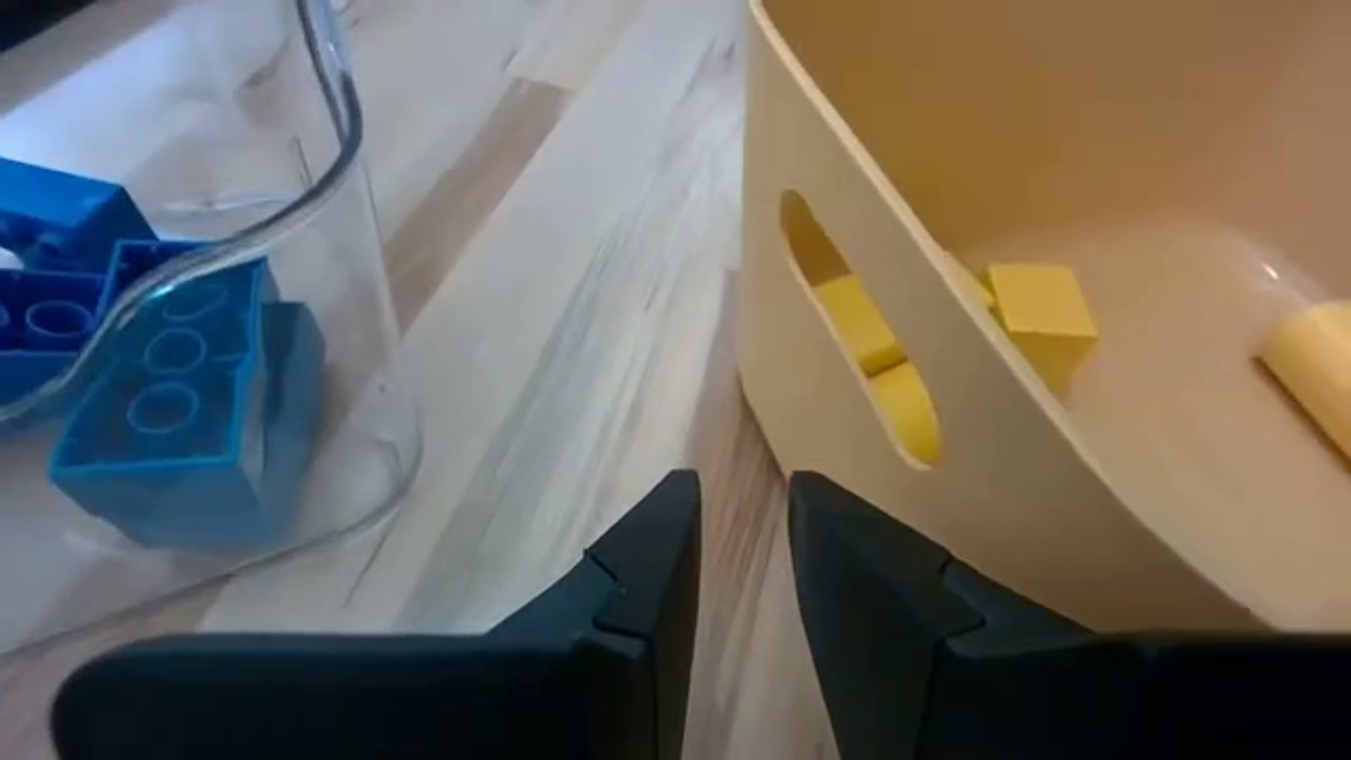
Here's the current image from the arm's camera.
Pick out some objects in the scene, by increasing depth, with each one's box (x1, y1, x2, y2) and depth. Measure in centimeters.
- blue toy brick: [51, 262, 323, 551], 14.9 cm
- clear plastic container: [0, 0, 420, 650], 15.5 cm
- blue toy brick: [0, 270, 103, 403], 16.6 cm
- blue toy brick: [0, 158, 154, 274], 18.4 cm
- yellow block: [988, 264, 1098, 393], 19.4 cm
- beige plastic bin: [739, 0, 1351, 629], 22.9 cm

